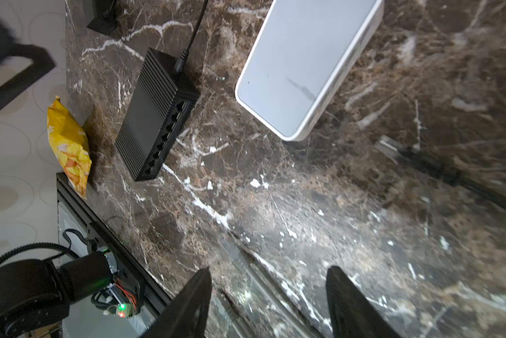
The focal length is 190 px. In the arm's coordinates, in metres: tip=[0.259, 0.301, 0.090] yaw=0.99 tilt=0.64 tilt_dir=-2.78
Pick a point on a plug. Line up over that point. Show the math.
Plug: pixel (390, 149)
Spot straight below the gripper: (315, 222)
Offset right in the image ~ 0.050 m
Offset up in the image ~ 0.059 m
Image right, in the arm's axes = (cos(yaw), sin(yaw)) = (cos(0.99), sin(0.99)) = (0.549, 0.836)
Image up, in the arm's axes = (-sin(yaw), cos(yaw)) = (-0.836, 0.549)
Move = offset right * image right + offset up * image up = 0.050 * (0.549, 0.836) + 0.059 * (-0.836, 0.549) = (-0.022, 0.074) m
Goal = tip + move = (0.259, 0.301) + (-0.022, 0.074) = (0.237, 0.375) m
Length of the move = sqrt((-0.022)**2 + 0.074**2) = 0.077 m
Lined up before moving (within 0.02 m)? 0.077 >= 0.02, so no
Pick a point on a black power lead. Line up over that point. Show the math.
Black power lead: pixel (181, 60)
Spot straight below the gripper: (315, 222)
Offset right in the image ~ -0.141 m
Offset up in the image ~ 0.144 m
Image right, in the arm's axes = (cos(yaw), sin(yaw)) = (cos(0.99), sin(0.99)) = (0.549, 0.836)
Image up, in the arm's axes = (-sin(yaw), cos(yaw)) = (-0.836, 0.549)
Move = offset right * image right + offset up * image up = -0.141 * (0.549, 0.836) + 0.144 * (-0.836, 0.549) = (-0.198, -0.039) m
Goal = tip + move = (0.259, 0.301) + (-0.198, -0.039) = (0.061, 0.262) m
Length of the move = sqrt((-0.198)**2 + (-0.039)**2) = 0.202 m
Lined up before moving (within 0.02 m)? 0.202 >= 0.02, so no
